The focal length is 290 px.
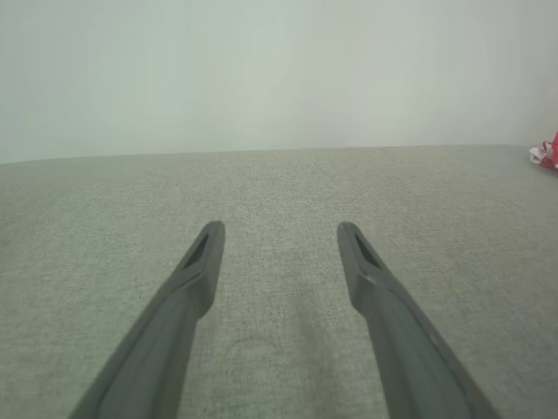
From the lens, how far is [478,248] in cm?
18.5

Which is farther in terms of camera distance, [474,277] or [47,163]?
[47,163]

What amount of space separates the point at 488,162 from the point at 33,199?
45.6 cm

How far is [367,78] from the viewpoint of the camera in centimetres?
49.0

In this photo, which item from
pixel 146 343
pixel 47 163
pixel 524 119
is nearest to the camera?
pixel 146 343

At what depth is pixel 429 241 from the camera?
0.189 metres

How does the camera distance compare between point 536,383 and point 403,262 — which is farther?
point 403,262

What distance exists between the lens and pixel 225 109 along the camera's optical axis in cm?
47.6

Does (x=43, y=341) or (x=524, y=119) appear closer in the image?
(x=43, y=341)

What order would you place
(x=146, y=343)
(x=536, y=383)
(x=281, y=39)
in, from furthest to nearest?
(x=281, y=39), (x=536, y=383), (x=146, y=343)

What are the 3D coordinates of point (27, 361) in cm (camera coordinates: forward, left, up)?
(11.5, 11.4, -6.8)

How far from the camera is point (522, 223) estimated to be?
0.213 meters

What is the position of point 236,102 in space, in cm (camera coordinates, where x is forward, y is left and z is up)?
(47.4, 7.2, 17.9)

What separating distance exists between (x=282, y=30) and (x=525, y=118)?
0.532 metres

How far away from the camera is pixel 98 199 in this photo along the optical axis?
0.222m

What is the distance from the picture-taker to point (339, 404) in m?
0.108

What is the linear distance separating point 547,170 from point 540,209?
109 millimetres

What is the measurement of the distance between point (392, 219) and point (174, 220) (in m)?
0.159

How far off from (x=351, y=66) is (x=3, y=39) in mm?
521

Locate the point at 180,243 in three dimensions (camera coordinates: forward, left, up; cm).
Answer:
(17.8, 6.4, -2.2)

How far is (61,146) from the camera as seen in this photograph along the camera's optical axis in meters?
0.459

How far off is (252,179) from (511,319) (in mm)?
204

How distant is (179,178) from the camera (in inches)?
10.13
